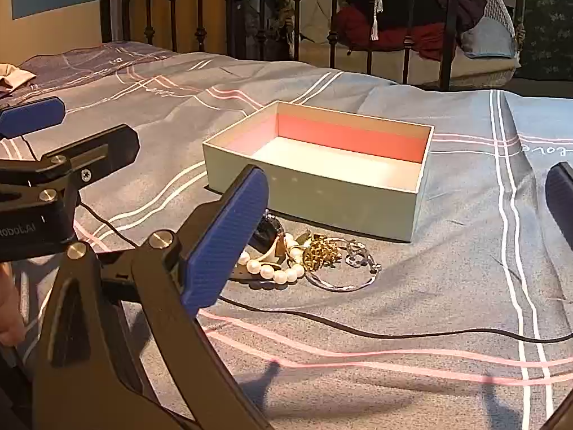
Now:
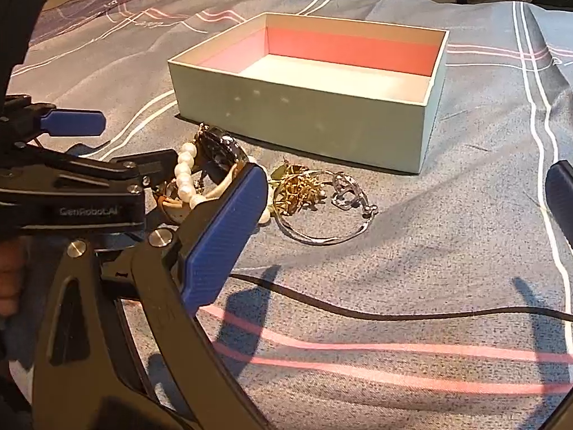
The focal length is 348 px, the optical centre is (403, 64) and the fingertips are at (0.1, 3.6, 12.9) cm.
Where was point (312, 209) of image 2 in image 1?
[331, 267]
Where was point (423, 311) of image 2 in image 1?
[418, 332]
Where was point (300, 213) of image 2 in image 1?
[322, 269]
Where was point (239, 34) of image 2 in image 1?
[256, 120]
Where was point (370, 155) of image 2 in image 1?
[374, 227]
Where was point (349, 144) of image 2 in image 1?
[358, 219]
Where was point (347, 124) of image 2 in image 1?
[355, 204]
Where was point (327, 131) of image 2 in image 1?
[339, 208]
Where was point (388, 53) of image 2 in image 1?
[382, 143]
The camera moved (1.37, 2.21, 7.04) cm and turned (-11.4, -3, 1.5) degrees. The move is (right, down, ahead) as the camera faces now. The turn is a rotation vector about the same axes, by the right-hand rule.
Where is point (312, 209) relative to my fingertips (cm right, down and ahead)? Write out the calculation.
In image 1: (331, 267)
Lens distortion: noticeable, but triangulation still works here
Without the rotation = (331, 267) rotated by (11.4, 3, -1.5) degrees = (359, 183)
Parallax in x = 359 - 312 = 47 px
Pixels from centre = 359 - 403 = -44 px
Depth = (focal length * move right - pixels from centre * move ahead) / parallax = (348 * 1.37 - (-44) * 7.04) / 47 = (476.76 - (-309.76)) / 47 = 786.52 / 47 = 16.7 cm
Right of the camera ≈ -4.8 cm
Down from the camera ≈ 7.6 cm
Offset = (right, down, depth) - fingertips = (-4.8, 7.6, 16.7) - (0.1, 3.6, 12.9) = (-4.9, 4.0, 3.8) cm
Would the fingertips close on that exact spot? no
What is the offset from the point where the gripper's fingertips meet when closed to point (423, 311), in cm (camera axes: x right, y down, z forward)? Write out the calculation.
In image 1: (418, 332)
Lens distortion: too large to triangulate
Estimated depth ≈ 11.1 cm
Right of the camera ≈ 0.8 cm
Down from the camera ≈ 9.7 cm
Offset = (right, down, depth) - fingertips = (0.8, 9.7, 11.1) - (0.1, 3.6, 12.9) = (0.7, 6.1, -1.8) cm
Would the fingertips close on that exact spot? no
